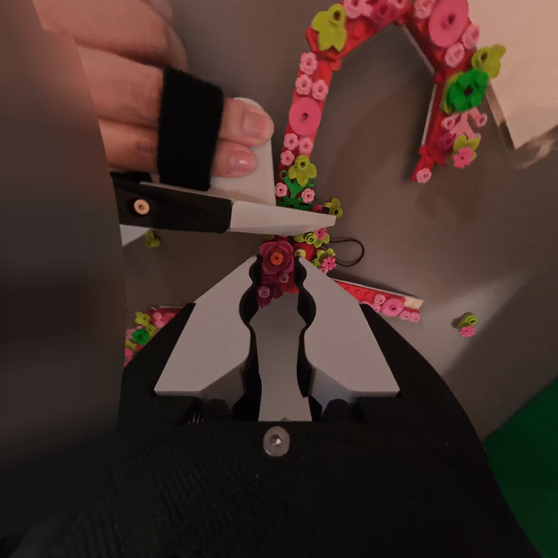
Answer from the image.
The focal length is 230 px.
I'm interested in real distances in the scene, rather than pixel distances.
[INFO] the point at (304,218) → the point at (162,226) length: 7.0 centimetres
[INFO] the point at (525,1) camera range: 11.1 centimetres
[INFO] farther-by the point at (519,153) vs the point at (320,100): 2.0 centimetres
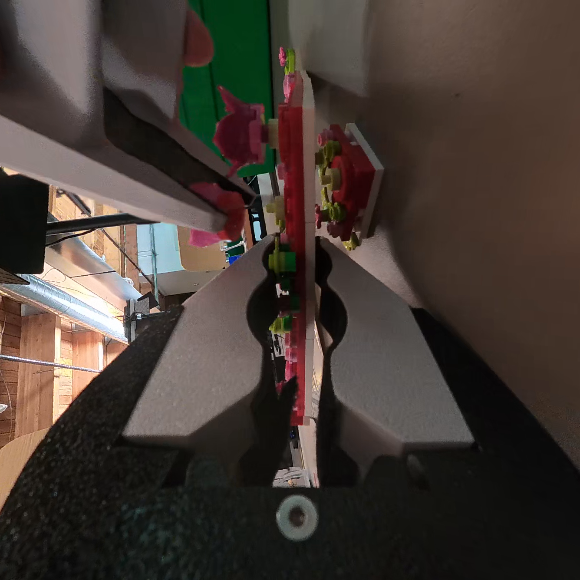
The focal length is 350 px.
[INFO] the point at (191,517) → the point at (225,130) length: 8.7 centimetres
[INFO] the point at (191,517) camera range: 5.1 centimetres
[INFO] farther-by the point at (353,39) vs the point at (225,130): 3.0 centimetres
